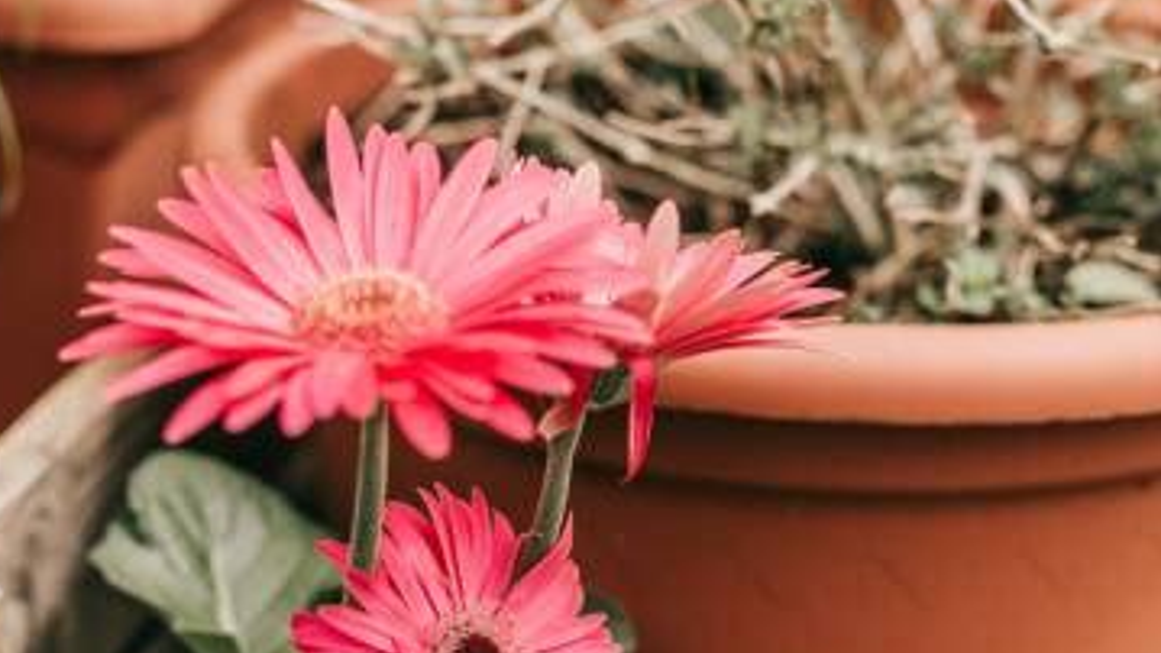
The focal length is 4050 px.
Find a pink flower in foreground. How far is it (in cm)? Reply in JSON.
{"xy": [363, 295], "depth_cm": 76.8}
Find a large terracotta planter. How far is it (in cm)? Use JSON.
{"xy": [878, 593], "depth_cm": 99.3}
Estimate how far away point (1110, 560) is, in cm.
99.9
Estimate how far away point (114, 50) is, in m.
1.060
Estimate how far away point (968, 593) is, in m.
0.995
